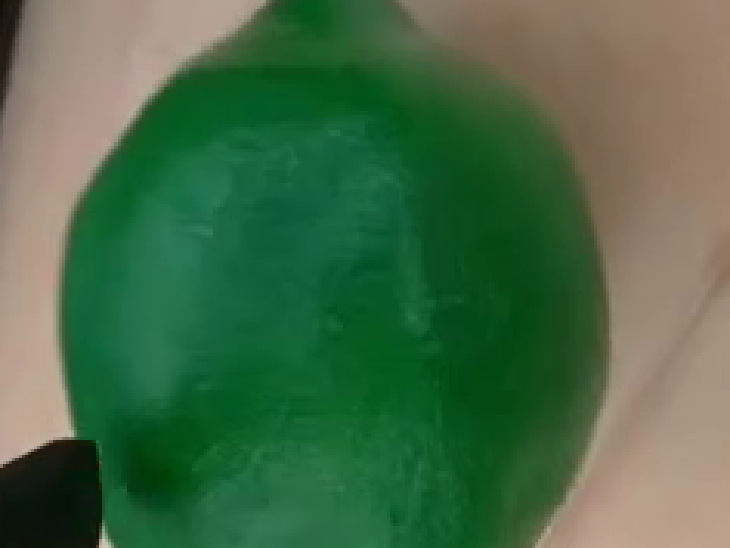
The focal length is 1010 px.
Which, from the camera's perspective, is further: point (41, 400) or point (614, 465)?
point (41, 400)

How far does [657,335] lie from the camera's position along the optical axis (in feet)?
0.487

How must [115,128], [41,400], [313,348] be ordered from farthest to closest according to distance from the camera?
[41,400] > [115,128] > [313,348]

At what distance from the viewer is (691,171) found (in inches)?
5.45

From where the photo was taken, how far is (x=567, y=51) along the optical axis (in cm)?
13.7

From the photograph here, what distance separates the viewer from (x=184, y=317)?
104 mm

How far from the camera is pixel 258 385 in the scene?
10.3 centimetres

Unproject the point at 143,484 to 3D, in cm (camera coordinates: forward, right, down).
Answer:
(10.9, -2.4, 2.3)

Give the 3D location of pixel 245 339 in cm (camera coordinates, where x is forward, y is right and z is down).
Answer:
(10.2, -1.2, 0.7)

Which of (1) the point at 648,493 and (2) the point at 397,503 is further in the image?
(1) the point at 648,493

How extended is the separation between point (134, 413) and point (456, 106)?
4.7 centimetres

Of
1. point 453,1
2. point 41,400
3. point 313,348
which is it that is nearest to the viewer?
point 313,348

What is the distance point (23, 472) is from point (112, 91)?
0.260 ft

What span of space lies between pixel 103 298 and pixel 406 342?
3.4 cm

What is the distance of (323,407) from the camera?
4.02 inches

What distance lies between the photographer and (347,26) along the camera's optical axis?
11.3 cm

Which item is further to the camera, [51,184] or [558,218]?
[51,184]

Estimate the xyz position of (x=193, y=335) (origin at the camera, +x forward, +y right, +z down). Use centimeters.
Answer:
(10.4, -1.8, 0.6)

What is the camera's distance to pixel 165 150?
105 millimetres

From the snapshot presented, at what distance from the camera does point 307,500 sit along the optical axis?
104mm

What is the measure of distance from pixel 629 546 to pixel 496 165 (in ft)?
0.282

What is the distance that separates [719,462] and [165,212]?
0.097 m
